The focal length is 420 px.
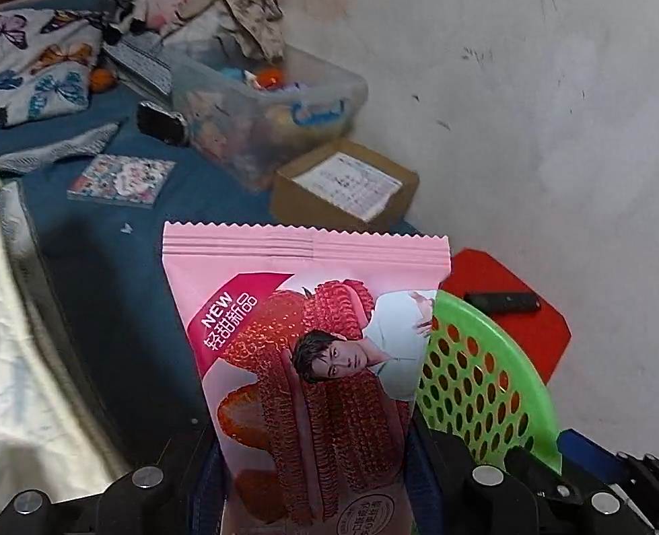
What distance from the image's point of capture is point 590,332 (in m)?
0.724

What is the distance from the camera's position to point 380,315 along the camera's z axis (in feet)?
0.316

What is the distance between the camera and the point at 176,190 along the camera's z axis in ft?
2.725

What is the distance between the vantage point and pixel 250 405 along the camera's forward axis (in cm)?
8.9

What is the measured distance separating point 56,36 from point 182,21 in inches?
18.34

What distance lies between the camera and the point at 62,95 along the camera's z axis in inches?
39.99

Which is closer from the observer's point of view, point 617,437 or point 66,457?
point 66,457

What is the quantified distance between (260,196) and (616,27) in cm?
78.6

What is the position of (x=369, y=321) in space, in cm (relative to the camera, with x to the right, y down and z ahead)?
(0.9, 1.2, 9.5)

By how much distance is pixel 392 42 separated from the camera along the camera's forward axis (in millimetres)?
804

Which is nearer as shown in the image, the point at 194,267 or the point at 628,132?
the point at 194,267

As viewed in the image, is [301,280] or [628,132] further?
[628,132]

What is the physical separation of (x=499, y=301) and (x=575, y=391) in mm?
377

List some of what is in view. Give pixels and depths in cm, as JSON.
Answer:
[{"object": "pink strawberry snack packet", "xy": [307, 376], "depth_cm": 9.1}]

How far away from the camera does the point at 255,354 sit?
0.091m

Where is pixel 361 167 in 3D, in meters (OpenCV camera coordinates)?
(0.073, -0.228, 0.930)

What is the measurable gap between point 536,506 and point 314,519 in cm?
5.6

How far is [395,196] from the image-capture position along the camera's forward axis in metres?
0.817
